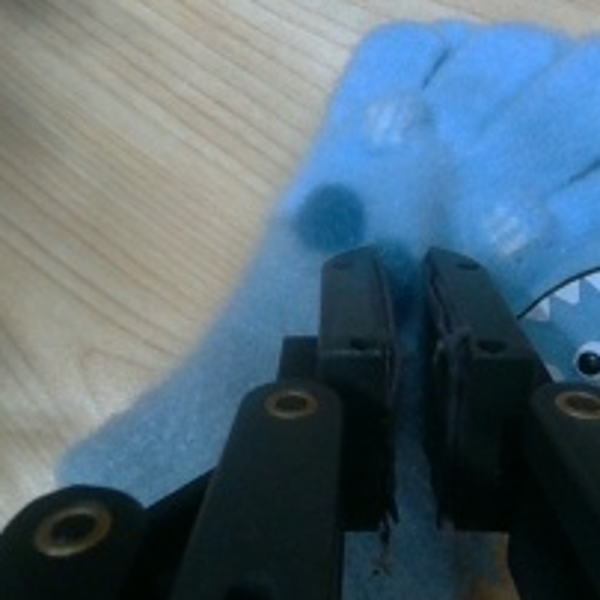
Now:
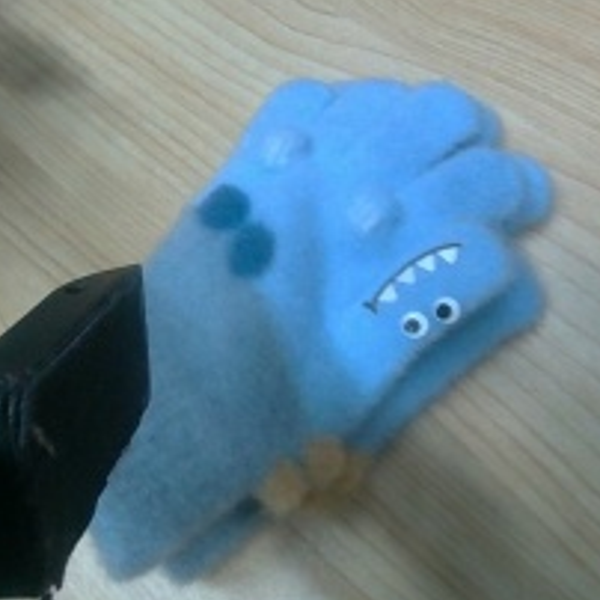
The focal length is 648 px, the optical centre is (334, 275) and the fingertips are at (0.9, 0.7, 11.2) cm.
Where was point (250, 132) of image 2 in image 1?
[341, 99]
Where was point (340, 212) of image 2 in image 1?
[474, 222]
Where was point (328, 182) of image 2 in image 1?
[459, 174]
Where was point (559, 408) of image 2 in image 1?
out of view
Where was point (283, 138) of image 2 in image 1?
[394, 107]
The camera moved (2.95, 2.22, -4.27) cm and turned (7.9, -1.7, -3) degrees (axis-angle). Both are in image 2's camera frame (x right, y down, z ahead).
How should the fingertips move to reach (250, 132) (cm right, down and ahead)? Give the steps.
Match in image 1: (341, 99)
Lens distortion: small
Without the rotation = (341, 99) rotated by (-7.9, 1.7, 3) degrees = (366, 193)
Disparity in x = 366 − 250 = 116 px
Pixels from centre = 366 − 334 = 32 px
Depth = (focal length × move right − pixels from centre × move ahead) ÷ disparity = (648 × 2.95 − 32 × (-4.27)) ÷ 116 = (1911.6 − (-136.64)) ÷ 116 = 2048.24 ÷ 116 = 17.7 cm
Right of the camera = (x − centre x) × depth ÷ focal length = (250 − 334) × 17.7 ÷ 648 = -2.3 cm
Down from the camera = (y − centre y) × depth ÷ focal length = (132 − 275) × 17.7 ÷ 648 = -3.9 cm
From the fingertips = (right, down, depth) − fingertips = (-2.3, -3.9, 17.7) − (0.9, 0.7, 11.2) = (-3.2, -4.6, 6.5) cm
Between the fingers? no
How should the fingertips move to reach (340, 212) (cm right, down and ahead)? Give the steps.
Match in image 1: (474, 222)
Lens distortion: small
Without the rotation = (474, 222) rotated by (-7.9, 1.7, 3) degrees = (494, 319)
Disparity in x = 494 − 340 = 154 px
Pixels from centre = 494 − 334 = 160 px
Depth = (focal length × move right − pixels from centre × move ahead) ÷ disparity = (648 × 2.95 − 160 × (-4.27)) ÷ 154 = (1911.6 − (-683.2)) ÷ 154 = 2594.8 ÷ 154 = 16.8 cm
Right of the camera = (x − centre x) × depth ÷ focal length = (340 − 334) × 16.8 ÷ 648 = 0.2 cm
Down from the camera = (y − centre y) × depth ÷ focal length = (212 − 275) × 16.8 ÷ 648 = -1.6 cm
From the fingertips = (right, down, depth) − fingertips = (0.2, -1.6, 16.8) − (0.9, 0.7, 11.2) = (-0.7, -2.3, 5.6) cm
Between the fingers? no
